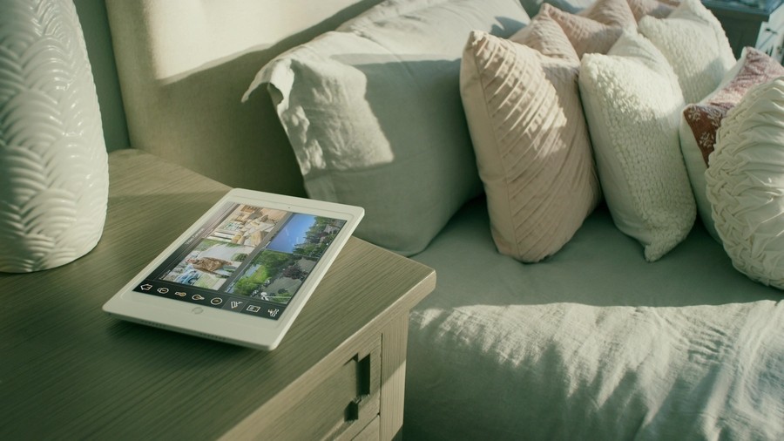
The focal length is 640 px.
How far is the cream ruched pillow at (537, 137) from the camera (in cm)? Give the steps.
Edge pixels: (486, 32), (537, 262)
Real size ~ 37.3 cm
Apparent size = sqrt((537 - 486)**2 + (262 - 32)**2) = 236 px
Depth = focal length * real size / apparent size = 640 * 37.3 / 236 = 101.2 cm
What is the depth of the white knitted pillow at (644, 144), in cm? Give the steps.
Edge pixels: (622, 33), (670, 251)
Real size ~ 37.9 cm
Apparent size = sqrt((670 - 622)**2 + (251 - 33)**2) = 223 px
Depth = focal length * real size / apparent size = 640 * 37.9 / 223 = 108.8 cm
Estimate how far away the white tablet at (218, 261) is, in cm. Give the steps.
Edge pixels: (102, 308), (364, 212)
Real size ~ 26.2 cm
Apparent size = sqrt((364 - 102)**2 + (308 - 212)**2) = 279 px
Depth = focal length * real size / apparent size = 640 * 26.2 / 279 = 60.1 cm
